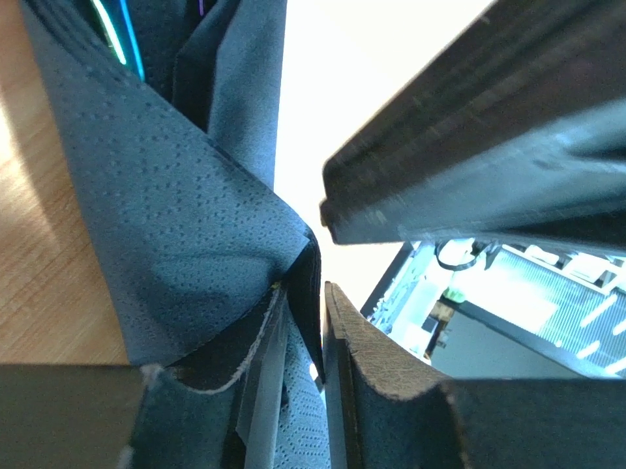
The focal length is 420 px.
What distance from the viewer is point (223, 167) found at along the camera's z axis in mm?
77

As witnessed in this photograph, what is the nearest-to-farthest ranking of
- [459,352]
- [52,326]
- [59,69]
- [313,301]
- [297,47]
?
[59,69] < [52,326] < [297,47] < [313,301] < [459,352]

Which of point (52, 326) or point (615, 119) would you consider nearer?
point (615, 119)

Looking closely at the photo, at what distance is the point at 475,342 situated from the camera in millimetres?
3935

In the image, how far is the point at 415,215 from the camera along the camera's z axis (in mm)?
63

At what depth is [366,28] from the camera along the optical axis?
129 millimetres

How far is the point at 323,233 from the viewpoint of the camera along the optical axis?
174 millimetres

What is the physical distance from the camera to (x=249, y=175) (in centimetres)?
8.3

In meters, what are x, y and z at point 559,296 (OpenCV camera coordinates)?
(2.306, 0.584, 3.973)

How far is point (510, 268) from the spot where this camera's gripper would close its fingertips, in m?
4.45

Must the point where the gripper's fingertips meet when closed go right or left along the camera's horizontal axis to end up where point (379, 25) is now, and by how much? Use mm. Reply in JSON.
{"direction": "right", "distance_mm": 25}

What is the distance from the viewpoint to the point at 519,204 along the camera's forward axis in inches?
2.51

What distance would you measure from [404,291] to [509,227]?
355 millimetres

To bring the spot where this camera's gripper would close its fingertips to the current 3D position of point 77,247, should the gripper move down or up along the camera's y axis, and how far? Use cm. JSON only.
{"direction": "up", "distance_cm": 1.8}

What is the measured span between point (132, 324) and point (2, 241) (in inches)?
1.35

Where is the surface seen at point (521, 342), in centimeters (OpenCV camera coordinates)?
(190.1, 98.4, 386.3)

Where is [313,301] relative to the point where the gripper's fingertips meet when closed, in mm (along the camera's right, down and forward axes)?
(4, -1, -26)

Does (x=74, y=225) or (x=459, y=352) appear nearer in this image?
(x=74, y=225)

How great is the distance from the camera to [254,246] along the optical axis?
9.8 centimetres

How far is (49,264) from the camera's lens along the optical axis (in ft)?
0.23

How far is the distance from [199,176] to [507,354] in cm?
431.2

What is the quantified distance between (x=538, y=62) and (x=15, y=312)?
0.08 m

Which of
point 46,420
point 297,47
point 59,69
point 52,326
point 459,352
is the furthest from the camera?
point 459,352

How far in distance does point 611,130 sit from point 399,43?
12.3cm

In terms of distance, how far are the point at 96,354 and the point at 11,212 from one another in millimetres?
42

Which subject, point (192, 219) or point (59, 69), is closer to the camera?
point (59, 69)

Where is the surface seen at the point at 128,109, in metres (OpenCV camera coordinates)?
(-0.027, -0.018, 0.061)
